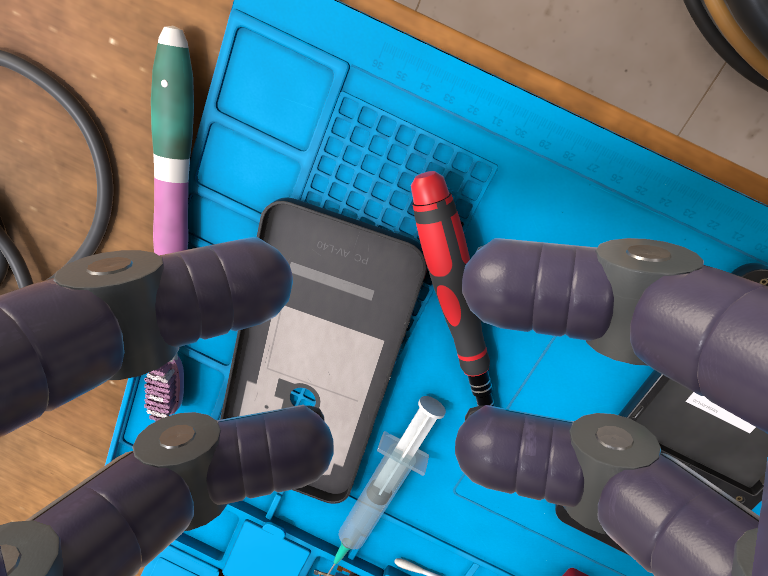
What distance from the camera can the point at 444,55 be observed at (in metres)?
0.21

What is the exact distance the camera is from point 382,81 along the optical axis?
0.22m

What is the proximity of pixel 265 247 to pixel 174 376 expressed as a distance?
18.1cm

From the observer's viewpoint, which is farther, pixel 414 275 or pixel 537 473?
pixel 414 275

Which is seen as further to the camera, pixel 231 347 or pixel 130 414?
pixel 130 414

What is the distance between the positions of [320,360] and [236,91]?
12.3 cm

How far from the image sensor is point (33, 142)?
261 mm

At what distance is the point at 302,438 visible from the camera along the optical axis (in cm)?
13.5

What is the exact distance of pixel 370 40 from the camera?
0.21 meters

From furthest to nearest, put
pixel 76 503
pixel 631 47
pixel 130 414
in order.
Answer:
pixel 631 47
pixel 130 414
pixel 76 503

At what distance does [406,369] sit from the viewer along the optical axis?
0.27 m

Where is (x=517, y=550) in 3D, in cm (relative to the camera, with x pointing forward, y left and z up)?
(29.3, -6.8, -13.4)

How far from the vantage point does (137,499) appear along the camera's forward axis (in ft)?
0.38

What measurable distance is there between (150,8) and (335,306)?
0.14 m

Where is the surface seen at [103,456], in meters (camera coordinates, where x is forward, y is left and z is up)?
(0.328, 0.160, -0.096)

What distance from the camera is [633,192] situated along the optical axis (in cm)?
21.7

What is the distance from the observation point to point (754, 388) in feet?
0.28

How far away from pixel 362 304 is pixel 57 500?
0.15m

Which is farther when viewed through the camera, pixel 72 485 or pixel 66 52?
pixel 72 485

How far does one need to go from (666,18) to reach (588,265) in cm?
89.9

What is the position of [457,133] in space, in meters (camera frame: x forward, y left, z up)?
(0.221, -0.028, 0.059)

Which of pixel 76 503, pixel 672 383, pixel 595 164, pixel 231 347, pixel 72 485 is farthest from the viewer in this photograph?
pixel 72 485
